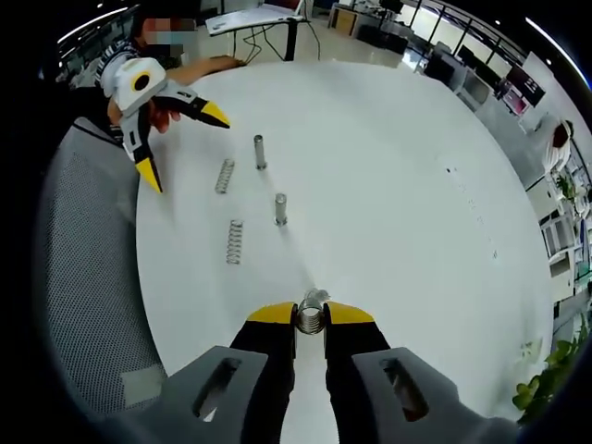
Estimate depth: the spot at (242, 285). I need it in millimetres. Tell me briefly.
Around 206 millimeters.
Okay, the held spring seen at (313, 320) versus the spot at (280, 102): which one's closer to the camera? Answer in a sentence.
The held spring seen at (313, 320) is closer.
The spot at (280, 102) is how far from the held spring seen at (313, 320), in millimetres? Tell me briefly.
Straight line: 390 millimeters.
Is it the case that the spot at (408, 258) is closer to the camera than the spot at (425, 190)?
Yes
What's the range from the camera to the spot at (285, 148), in millimetres? Tell me briefly.
About 295 millimeters from the camera.
How far away from the viewer does the spot at (356, 282) sit, in millimetres? Tell me briefly.
221 millimeters, roughly.
What's the camera depth reading for the spot at (310, 248), in millimetres? Answer in a sentence.
The camera is 233 millimeters from the spot at (310, 248).
